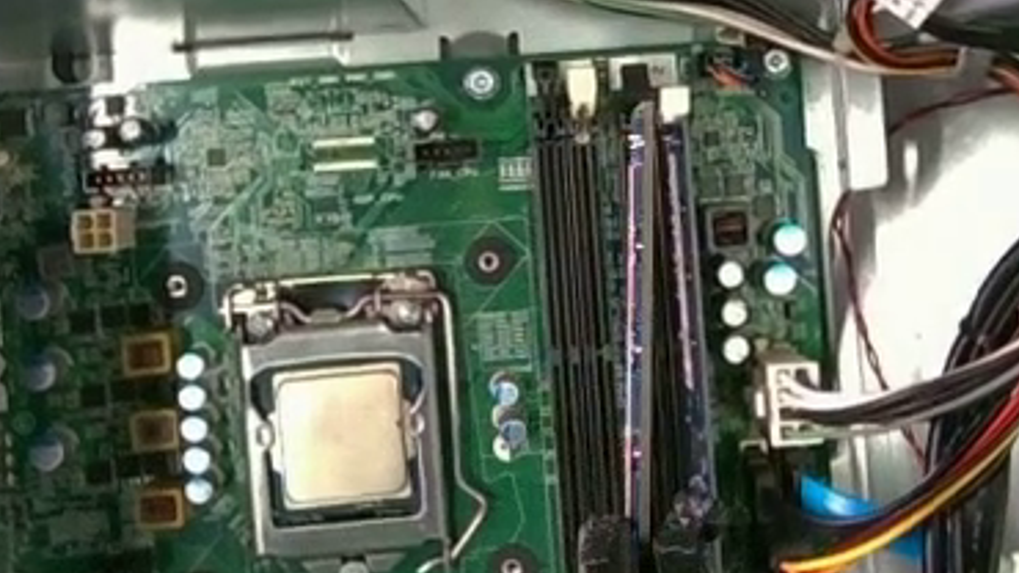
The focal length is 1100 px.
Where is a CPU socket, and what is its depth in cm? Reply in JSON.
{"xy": [345, 356], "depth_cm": 25.9}
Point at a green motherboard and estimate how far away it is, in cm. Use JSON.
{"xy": [50, 378], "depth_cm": 25.5}
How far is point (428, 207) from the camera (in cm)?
26.7
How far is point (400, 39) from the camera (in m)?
0.274
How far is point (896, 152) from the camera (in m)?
0.287
